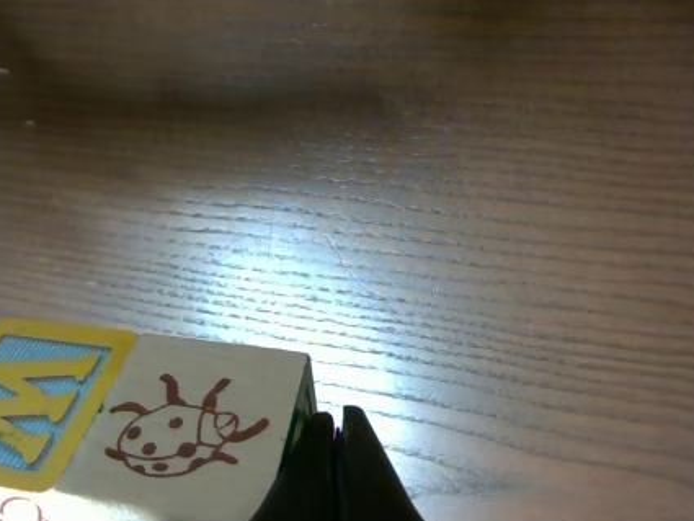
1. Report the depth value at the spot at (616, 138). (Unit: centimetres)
15.4 centimetres.
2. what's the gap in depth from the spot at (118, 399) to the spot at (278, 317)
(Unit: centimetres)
8.7 centimetres.
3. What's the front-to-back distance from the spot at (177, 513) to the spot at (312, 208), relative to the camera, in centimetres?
8.7 centimetres.
